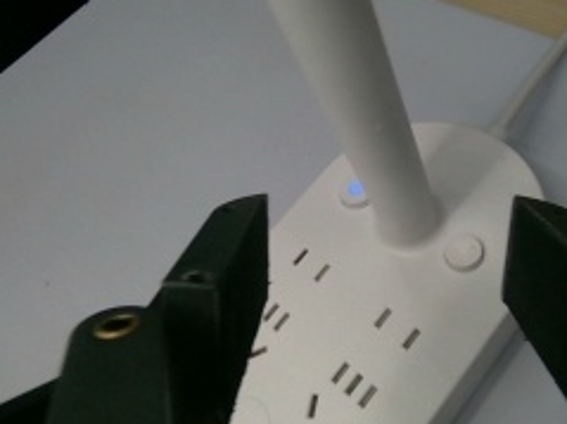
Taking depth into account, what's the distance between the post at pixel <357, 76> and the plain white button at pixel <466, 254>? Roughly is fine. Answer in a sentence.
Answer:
The actual distance between the post at pixel <357, 76> and the plain white button at pixel <466, 254> is close to 9 centimetres.
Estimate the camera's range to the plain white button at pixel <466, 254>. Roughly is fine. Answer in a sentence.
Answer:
The depth of the plain white button at pixel <466, 254> is 18 centimetres.
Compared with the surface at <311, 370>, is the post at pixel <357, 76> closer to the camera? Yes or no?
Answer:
Yes.
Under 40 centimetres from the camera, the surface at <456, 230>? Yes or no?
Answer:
Yes.
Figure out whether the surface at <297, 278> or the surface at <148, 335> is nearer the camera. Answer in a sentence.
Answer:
Of the surface at <297, 278> and the surface at <148, 335>, the one nearer the lens is the surface at <148, 335>.
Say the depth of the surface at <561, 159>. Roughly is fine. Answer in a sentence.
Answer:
The image puts the surface at <561, 159> at a depth of 21 centimetres.
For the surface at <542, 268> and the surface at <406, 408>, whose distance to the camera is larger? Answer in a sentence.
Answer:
For the surface at <542, 268> versus the surface at <406, 408>, the deeper object is the surface at <406, 408>.
